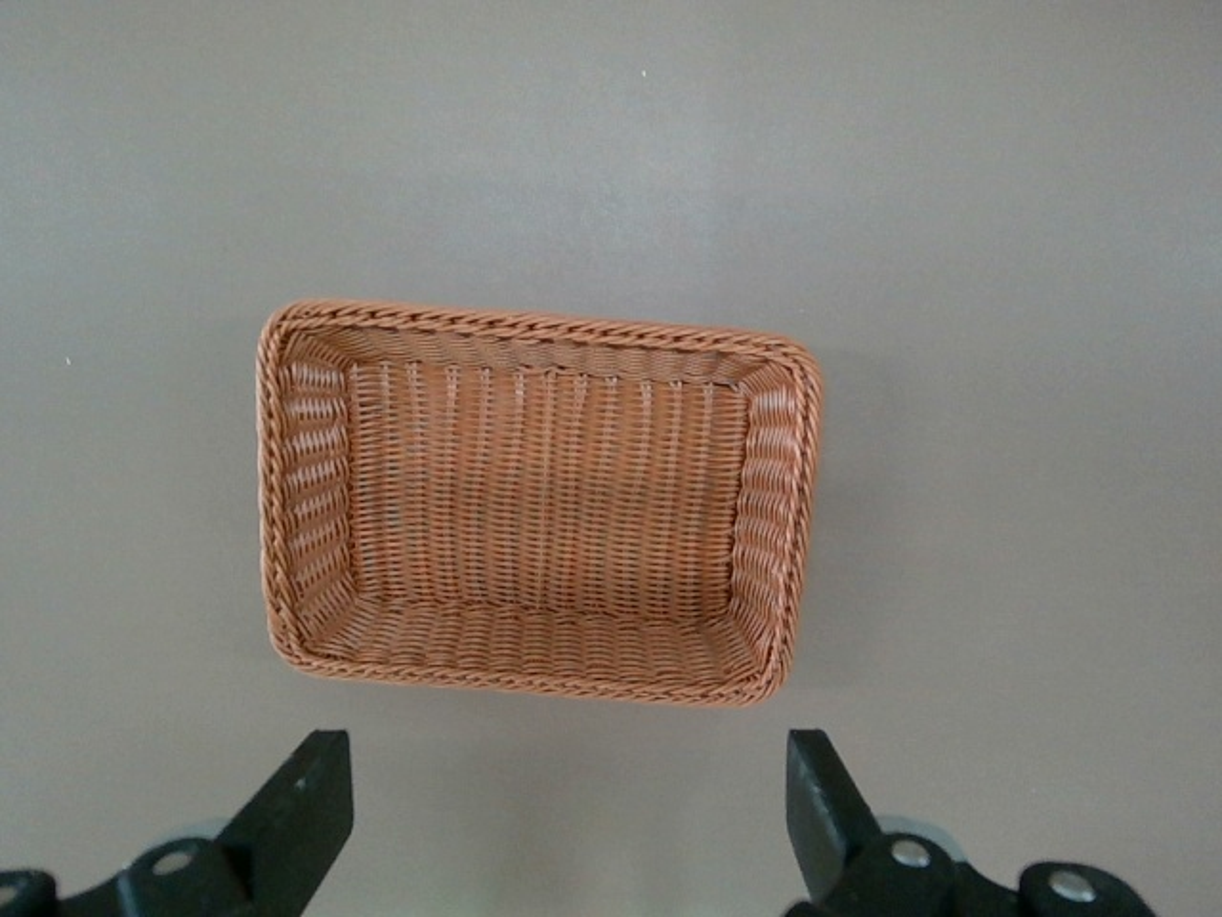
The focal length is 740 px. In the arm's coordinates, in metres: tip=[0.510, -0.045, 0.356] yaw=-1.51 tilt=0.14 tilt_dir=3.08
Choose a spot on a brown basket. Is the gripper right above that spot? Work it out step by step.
Brown basket: at (520, 501)
Spot straight below the gripper: (609, 442)
Gap right in the image ≈ -0.063 m
Gap up in the image ≈ -0.040 m
Image right, in the arm's axes = (cos(yaw), sin(yaw)) = (cos(-1.51), sin(-1.51)) = (0.061, -0.998)
Image up, in the arm's axes = (-sin(yaw), cos(yaw)) = (0.998, 0.061)
Move = gap right · image right + gap up · image up = -0.063 · (0.061, -0.998) + (-0.040) · (0.998, 0.061) = (-0.044, 0.060) m
New position = tip + move = (0.510, -0.045) + (-0.044, 0.060) = (0.466, 0.015) m
Distance to move = √((-0.044)² + 0.060²) = 0.074 m
Lined up (within 0.02 m)? 0.074 ≥ 0.02, so no
